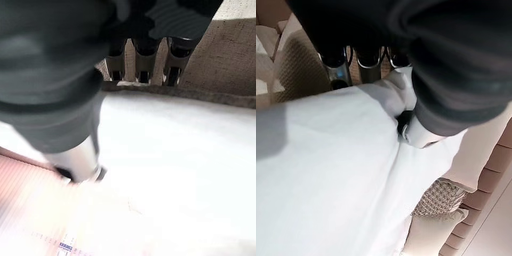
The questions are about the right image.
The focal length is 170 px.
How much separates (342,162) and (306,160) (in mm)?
20

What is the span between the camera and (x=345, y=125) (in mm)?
99

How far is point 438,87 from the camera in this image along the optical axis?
0.063m

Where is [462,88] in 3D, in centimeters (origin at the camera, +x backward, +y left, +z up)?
(-5.9, -2.6, 1.3)

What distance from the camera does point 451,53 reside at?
0.173 ft

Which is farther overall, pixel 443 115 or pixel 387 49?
pixel 387 49

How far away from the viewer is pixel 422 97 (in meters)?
0.074

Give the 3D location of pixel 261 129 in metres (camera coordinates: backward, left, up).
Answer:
(-0.075, 0.057, -0.001)

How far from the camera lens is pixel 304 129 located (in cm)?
8.6

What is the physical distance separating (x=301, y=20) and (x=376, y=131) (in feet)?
0.224

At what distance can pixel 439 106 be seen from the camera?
7.3 cm

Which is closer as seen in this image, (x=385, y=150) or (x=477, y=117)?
(x=477, y=117)

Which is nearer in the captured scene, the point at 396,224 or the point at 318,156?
the point at 318,156

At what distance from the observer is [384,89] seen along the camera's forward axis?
0.375ft

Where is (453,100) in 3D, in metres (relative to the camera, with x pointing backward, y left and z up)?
(-0.065, -0.026, 0.010)

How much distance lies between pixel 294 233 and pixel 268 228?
14 millimetres

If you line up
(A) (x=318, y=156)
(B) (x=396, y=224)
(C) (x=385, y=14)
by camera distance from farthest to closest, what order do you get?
(B) (x=396, y=224) → (A) (x=318, y=156) → (C) (x=385, y=14)

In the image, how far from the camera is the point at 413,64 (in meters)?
0.066

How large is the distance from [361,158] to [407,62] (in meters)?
0.079

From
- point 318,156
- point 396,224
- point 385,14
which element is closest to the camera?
point 385,14

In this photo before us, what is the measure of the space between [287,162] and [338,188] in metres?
0.031

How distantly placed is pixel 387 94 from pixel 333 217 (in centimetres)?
8.3

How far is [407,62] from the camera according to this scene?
129 millimetres
